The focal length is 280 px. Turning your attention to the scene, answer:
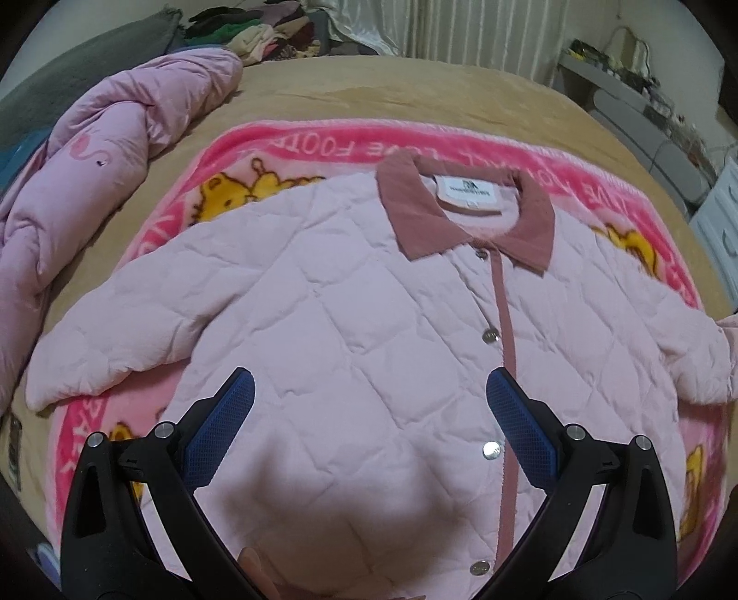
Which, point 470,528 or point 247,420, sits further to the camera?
point 247,420

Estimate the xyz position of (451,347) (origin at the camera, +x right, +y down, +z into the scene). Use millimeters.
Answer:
(71, 45, 232)

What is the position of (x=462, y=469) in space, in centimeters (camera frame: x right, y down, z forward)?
(6.9, 12.9, 17.3)

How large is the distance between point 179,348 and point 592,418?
397 mm

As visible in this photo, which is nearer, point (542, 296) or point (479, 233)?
point (542, 296)

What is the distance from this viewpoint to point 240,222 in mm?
301

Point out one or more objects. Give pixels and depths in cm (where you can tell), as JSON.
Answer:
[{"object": "pink cartoon blanket", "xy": [295, 147], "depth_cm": 43.3}, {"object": "crumpled pink duvet", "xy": [92, 162]}, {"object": "dusty-rose collar", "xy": [415, 207], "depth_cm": 31.0}, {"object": "pale pink quilted jacket", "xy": [351, 304], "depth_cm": 25.6}, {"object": "tan bedspread", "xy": [415, 93], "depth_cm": 65.4}]

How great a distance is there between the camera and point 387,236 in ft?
0.97

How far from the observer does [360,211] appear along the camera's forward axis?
313 millimetres

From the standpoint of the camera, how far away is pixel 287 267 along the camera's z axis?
0.910 feet

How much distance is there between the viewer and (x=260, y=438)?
18.7 cm

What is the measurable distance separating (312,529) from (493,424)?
15.8 centimetres

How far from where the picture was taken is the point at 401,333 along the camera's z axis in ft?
0.79

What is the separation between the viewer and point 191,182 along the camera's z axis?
16.46 inches

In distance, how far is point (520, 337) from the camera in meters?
0.23

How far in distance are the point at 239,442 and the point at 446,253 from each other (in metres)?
0.26

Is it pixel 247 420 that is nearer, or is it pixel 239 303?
pixel 247 420

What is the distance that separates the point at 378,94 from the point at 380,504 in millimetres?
844
